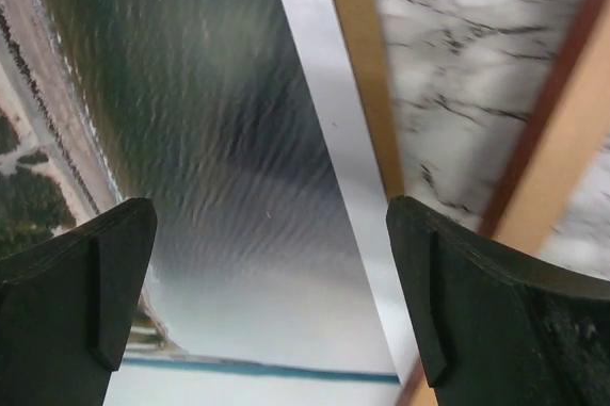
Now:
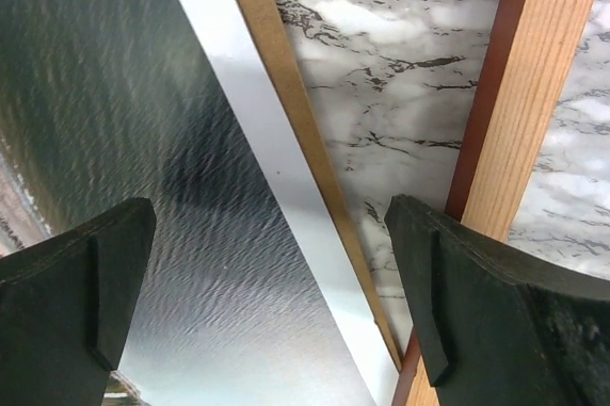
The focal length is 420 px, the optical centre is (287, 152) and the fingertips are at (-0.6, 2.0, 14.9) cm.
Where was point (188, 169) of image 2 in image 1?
[247, 113]
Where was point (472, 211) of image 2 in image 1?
[525, 188]
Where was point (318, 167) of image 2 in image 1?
[376, 127]
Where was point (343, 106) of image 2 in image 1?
[417, 65]
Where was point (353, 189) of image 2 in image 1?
[411, 150]
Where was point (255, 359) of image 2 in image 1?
[285, 308]
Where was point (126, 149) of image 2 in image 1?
[190, 90]
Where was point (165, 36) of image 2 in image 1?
out of view
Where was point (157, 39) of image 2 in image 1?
out of view
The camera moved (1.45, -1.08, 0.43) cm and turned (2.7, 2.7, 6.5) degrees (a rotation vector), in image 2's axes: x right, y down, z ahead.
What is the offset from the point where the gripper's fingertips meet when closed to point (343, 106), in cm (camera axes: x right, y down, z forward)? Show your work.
Same point in image 1: (417, 65)
Lens distortion: small
Without the rotation = (417, 65) rotated by (-2.7, -2.7, -6.5) degrees = (385, 74)
Parallax in x = 385 − 343 = 42 px
Pixels from centre = 385 − 287 = 98 px
Depth = (focal length × move right − pixels from centre × move ahead) / parallax = (420 × 1.45 − 98 × 0.43) / 42 = (609 − 42.14) / 42 = 566.86 / 42 = 13.5 cm
Right of the camera = (x − centre x) × depth / focal length = (343 − 287) × 13.5 / 420 = 1.8 cm
Down from the camera = (y − centre y) × depth / focal length = (106 − 152) × 13.5 / 420 = -1.5 cm
Offset = (right, down, depth) − fingertips = (1.8, -1.5, 13.5) − (-0.6, 2.0, 14.9) = (2.4, -3.5, -1.4) cm
If I closed now, would that point be between the fingertips? no
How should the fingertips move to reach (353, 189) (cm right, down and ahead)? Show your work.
Same point in image 1: (411, 150)
Lens distortion: small
Without the rotation = (411, 150) rotated by (-2.7, -2.7, -6.5) degrees = (390, 157)
Parallax in x = 390 − 353 = 37 px
Pixels from centre = 390 − 287 = 103 px
Depth = (focal length × move right − pixels from centre × move ahead) / parallax = (420 × 1.45 − 103 × 0.43) / 37 = (609 − 44.29) / 37 = 564.71 / 37 = 15.3 cm
Right of the camera = (x − centre x) × depth / focal length = (353 − 287) × 15.3 / 420 = 2.4 cm
Down from the camera = (y − centre y) × depth / focal length = (189 − 152) × 15.3 / 420 = 1.3 cm
Offset = (right, down, depth) − fingertips = (2.4, 1.3, 15.3) − (-0.6, 2.0, 14.9) = (3.0, -0.7, 0.4) cm
If I closed now, would that point be between the fingertips? maybe
